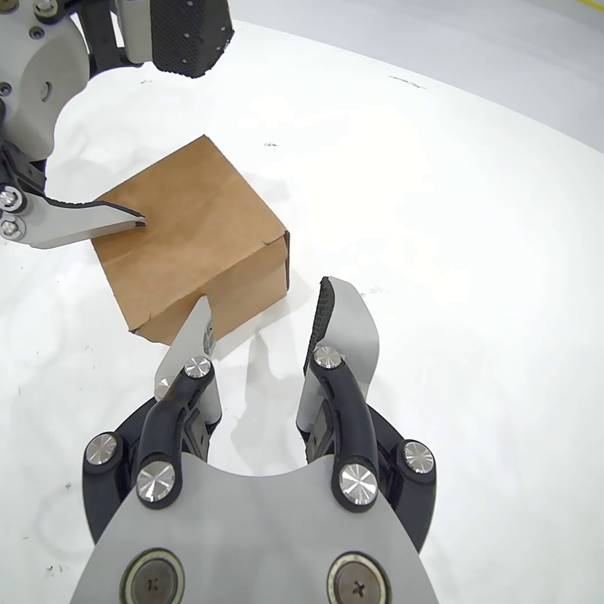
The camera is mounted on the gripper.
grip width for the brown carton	8.0 centimetres.
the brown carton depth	12.7 centimetres.
